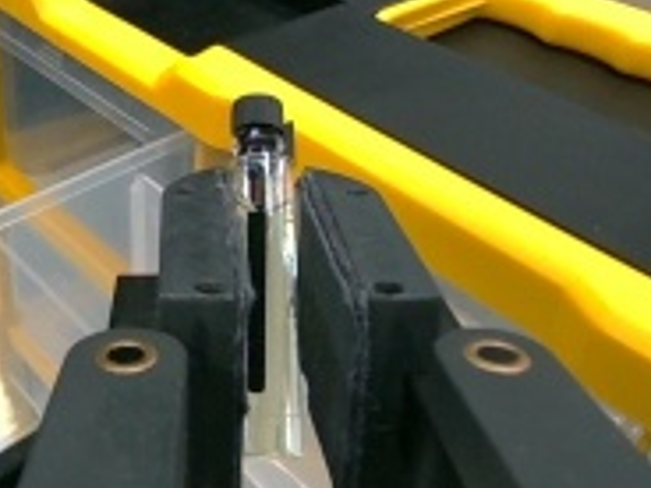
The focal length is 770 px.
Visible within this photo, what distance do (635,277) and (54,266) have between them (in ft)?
0.408

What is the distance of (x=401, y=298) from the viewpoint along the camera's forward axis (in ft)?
0.257

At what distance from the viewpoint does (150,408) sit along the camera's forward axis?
0.063 metres

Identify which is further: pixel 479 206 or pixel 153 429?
pixel 479 206

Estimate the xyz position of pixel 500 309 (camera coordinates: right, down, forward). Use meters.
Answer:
(0.032, 0.012, 0.155)

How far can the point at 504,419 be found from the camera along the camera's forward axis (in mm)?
66

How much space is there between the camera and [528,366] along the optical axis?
0.242ft

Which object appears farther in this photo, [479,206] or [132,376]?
[479,206]

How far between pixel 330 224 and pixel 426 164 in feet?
0.251

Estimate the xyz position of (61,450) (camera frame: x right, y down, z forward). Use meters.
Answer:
(-0.020, 0.016, 0.057)

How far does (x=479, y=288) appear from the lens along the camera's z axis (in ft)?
0.514

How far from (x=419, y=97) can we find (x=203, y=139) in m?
0.053

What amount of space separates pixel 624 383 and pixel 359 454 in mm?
74

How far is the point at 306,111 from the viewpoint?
0.174 meters

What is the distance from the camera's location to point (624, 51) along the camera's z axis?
9.68 inches

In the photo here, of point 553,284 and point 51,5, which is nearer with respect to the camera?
point 553,284

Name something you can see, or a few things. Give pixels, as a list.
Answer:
- small clear vial (263, 189)

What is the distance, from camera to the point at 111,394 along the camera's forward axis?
0.064 meters
